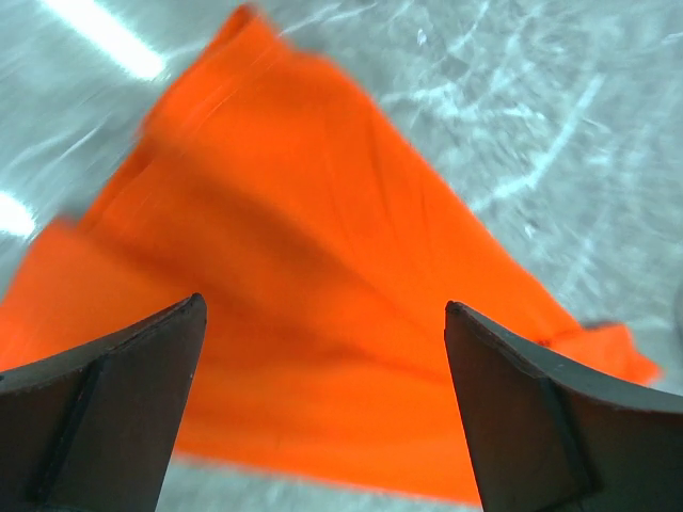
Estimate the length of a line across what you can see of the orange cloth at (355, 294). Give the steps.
Actual size ≈ 23.1 cm
Endpoints: (215, 456), (448, 189)
Size in pixels = √((448 − 215)² + (456 − 189)²) = 354 px
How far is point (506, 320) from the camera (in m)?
0.356
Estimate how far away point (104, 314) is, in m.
0.202
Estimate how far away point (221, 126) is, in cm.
20.2
